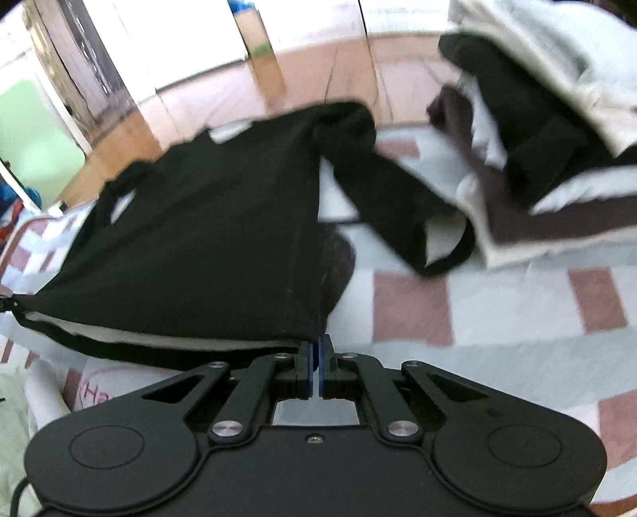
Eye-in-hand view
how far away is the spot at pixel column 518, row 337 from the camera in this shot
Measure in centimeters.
Maybe 19.2 cm.

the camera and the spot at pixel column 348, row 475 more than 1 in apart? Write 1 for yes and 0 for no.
1

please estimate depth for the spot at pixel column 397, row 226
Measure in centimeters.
Maybe 23.7 cm.

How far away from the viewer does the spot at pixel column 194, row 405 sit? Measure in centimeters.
6.5 cm or so.

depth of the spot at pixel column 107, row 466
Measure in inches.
1.5 in.

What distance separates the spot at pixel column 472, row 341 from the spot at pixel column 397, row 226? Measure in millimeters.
Somewhere around 111 mm.

